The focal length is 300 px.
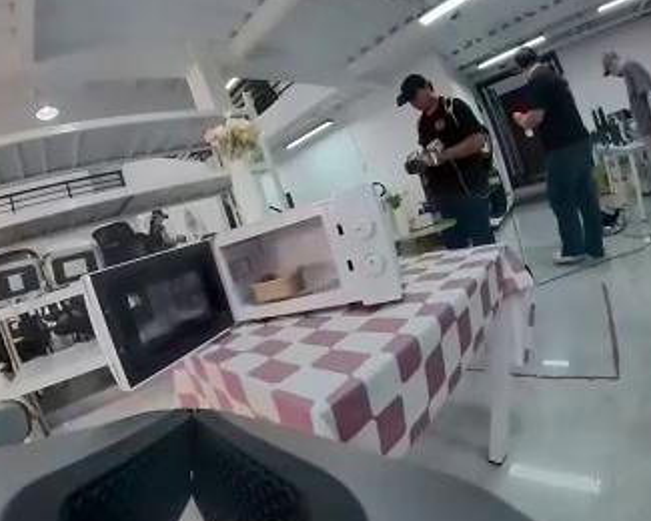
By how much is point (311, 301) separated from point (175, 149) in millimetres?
2018

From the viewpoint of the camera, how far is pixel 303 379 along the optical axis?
0.438 metres

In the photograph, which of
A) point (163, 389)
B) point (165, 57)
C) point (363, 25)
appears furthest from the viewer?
point (363, 25)

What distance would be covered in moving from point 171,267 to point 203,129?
1.723 meters

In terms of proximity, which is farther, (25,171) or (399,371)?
(25,171)

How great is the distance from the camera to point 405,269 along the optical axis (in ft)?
3.072

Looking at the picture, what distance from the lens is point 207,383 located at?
63.2 cm

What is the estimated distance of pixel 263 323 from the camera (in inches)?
30.25

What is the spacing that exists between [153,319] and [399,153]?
4799 mm

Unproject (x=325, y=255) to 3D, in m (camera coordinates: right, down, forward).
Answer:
(0.001, -0.015, 0.939)

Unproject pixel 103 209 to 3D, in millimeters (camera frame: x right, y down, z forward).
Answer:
(-1221, -313, 1377)

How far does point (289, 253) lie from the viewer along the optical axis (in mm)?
997

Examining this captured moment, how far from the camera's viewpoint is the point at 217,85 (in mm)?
2344

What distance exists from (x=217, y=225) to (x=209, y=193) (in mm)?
2219

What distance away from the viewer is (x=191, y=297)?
658mm

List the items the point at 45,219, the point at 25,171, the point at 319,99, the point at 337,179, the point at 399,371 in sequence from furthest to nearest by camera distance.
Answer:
1. the point at 337,179
2. the point at 319,99
3. the point at 25,171
4. the point at 45,219
5. the point at 399,371

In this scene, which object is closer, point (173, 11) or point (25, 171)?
point (25, 171)

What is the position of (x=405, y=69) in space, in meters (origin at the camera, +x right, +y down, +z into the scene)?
(1.409, -2.879, 4.547)

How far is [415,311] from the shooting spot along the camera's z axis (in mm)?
604

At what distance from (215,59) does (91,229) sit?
1.988 meters

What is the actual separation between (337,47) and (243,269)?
3.740 m

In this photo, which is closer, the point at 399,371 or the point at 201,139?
the point at 399,371

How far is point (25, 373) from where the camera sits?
0.954 meters
